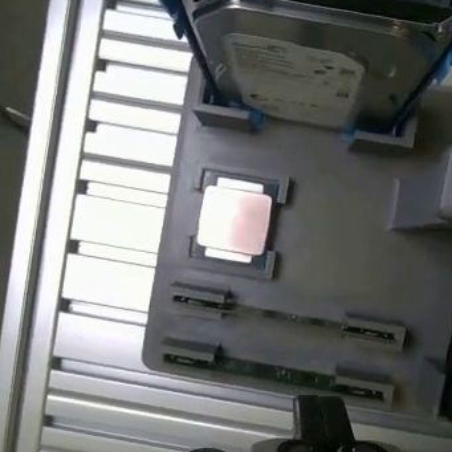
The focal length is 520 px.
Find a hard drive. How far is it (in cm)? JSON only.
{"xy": [316, 68], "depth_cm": 22.6}
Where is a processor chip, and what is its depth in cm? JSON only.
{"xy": [232, 222], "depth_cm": 31.8}
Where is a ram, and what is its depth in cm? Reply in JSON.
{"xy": [269, 370], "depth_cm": 33.7}
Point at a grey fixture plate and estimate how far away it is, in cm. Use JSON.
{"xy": [383, 276], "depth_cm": 33.0}
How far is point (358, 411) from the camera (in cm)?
34.3
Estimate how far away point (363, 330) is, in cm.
31.4
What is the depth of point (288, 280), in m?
0.333
